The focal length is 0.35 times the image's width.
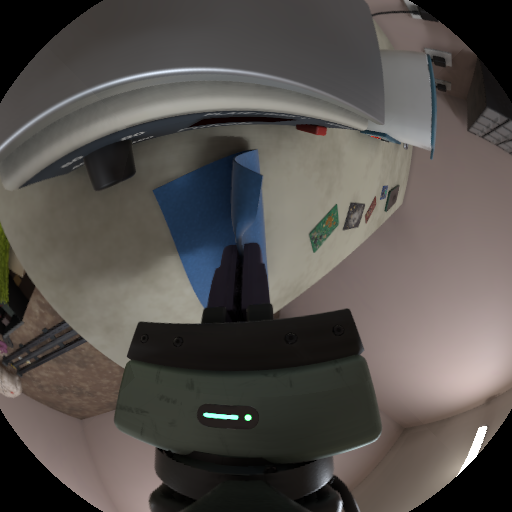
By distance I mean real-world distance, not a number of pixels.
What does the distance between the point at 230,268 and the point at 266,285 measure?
0.082 feet

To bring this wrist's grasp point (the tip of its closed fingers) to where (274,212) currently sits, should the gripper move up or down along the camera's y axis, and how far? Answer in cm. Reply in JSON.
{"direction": "up", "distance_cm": 5.0}

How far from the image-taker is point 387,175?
35.7 cm

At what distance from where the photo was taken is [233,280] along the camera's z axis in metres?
0.093

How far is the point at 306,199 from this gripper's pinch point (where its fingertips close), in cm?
11.8

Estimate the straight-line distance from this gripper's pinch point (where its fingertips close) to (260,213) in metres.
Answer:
0.043

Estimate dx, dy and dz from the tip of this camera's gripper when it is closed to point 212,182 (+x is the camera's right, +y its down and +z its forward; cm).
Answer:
(-2.4, -6.0, -0.9)

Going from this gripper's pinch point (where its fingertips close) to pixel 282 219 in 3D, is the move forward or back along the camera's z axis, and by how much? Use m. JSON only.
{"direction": "forward", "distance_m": 0.057}

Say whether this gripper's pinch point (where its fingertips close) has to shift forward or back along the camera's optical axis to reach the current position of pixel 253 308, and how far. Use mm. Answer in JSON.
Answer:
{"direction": "back", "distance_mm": 55}

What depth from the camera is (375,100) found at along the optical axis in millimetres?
66

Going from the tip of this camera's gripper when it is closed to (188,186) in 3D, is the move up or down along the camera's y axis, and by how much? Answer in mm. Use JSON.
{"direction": "up", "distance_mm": 54}

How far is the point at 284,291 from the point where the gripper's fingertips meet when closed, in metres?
0.151

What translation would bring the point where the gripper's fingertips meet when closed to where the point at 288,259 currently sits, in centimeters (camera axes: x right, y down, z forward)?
(5.0, -0.1, 10.0)

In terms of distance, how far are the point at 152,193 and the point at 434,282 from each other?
1.187 meters

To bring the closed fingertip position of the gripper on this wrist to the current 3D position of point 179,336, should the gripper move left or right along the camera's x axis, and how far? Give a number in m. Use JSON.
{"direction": "left", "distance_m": 0.023}

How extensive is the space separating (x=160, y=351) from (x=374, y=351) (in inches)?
68.03

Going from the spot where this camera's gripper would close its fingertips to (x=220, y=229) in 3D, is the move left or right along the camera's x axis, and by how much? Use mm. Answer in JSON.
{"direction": "left", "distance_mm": 22}

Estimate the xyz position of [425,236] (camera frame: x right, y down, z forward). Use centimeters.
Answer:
(86.0, -9.9, 62.0)

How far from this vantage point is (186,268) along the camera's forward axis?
0.143m

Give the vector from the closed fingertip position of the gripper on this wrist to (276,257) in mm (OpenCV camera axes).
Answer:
(32, -4, 82)
